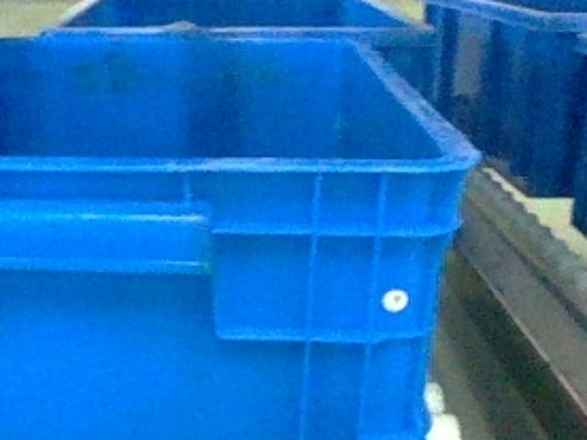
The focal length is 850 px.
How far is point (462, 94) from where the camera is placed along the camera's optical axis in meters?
1.053

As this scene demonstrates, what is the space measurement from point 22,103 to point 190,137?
150mm

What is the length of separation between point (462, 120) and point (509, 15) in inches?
7.32

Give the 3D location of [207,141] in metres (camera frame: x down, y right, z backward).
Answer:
(-0.069, -0.078, -0.764)

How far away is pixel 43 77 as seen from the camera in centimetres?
73.9

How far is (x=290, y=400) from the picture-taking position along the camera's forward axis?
38.4 cm

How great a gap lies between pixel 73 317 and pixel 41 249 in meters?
0.041

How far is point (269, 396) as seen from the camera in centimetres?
38.2

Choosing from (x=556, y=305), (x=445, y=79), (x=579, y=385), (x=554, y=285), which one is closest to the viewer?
(x=579, y=385)

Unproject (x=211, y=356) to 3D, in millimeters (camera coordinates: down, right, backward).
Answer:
(60, -36, -374)

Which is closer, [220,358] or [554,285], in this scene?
[220,358]

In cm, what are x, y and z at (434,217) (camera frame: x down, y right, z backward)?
(0.0, 5.6, -35.7)

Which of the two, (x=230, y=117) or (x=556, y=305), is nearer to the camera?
(x=556, y=305)

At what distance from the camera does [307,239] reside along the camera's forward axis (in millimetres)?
355

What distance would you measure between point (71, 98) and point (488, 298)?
391mm

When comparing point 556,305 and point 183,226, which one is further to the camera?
point 556,305

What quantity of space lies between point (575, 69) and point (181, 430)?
56.5cm

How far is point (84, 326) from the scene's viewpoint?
1.197ft

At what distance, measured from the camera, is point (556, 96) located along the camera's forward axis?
0.831 meters

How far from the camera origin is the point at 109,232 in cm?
33.6

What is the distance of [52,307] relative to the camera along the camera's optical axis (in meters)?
0.360

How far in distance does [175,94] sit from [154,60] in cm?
3.4

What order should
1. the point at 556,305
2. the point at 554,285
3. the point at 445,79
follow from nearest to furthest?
1. the point at 556,305
2. the point at 554,285
3. the point at 445,79
